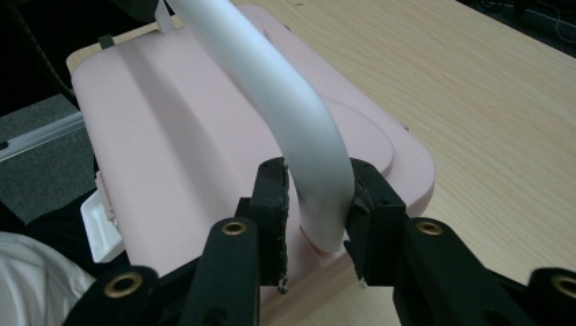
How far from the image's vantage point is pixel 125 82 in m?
0.190

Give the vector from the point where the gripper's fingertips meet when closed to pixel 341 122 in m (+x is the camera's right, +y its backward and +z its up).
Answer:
(0.021, -0.049, 0.030)

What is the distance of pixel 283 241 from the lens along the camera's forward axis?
0.252 ft

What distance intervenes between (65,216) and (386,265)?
44.2 cm

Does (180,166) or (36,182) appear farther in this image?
(36,182)

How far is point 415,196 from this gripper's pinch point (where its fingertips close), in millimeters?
61

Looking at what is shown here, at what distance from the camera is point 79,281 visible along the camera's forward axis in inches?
12.37

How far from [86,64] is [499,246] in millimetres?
369

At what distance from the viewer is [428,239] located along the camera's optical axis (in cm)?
6.6

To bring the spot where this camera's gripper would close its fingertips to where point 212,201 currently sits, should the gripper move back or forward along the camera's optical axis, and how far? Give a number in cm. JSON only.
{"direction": "forward", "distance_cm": 2.6}

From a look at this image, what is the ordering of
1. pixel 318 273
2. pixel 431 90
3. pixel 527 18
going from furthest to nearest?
pixel 527 18 > pixel 431 90 > pixel 318 273

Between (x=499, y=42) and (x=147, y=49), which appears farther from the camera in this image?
(x=499, y=42)

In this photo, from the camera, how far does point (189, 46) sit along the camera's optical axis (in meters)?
0.206

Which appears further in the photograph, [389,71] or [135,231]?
[389,71]

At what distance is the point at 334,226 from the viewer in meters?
0.090

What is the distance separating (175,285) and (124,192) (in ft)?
0.323

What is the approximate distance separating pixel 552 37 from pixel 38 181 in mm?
2313

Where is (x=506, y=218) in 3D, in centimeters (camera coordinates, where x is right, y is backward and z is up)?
(21.2, -28.3, -5.3)

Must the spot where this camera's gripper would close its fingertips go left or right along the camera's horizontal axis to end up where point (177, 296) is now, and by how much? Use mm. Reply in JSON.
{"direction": "left", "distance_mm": 33}

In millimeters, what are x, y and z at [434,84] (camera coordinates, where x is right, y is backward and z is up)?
(194, -387, 104)

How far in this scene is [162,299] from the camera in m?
0.062

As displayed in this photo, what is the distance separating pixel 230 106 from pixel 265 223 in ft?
0.369

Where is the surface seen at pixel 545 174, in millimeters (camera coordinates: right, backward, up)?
(271, -307, -11)

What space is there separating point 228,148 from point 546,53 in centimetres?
49.4

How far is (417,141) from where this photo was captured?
0.518 ft

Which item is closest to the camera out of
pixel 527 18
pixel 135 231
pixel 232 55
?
pixel 232 55

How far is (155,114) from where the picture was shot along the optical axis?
0.564 feet
